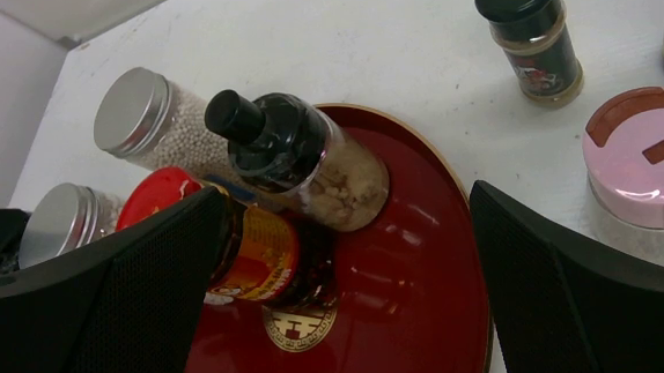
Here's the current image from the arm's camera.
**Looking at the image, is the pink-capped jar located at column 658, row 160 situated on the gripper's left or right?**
Right.

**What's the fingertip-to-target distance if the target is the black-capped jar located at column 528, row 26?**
0.141 metres.

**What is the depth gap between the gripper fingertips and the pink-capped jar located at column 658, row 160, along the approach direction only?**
0.014 metres.

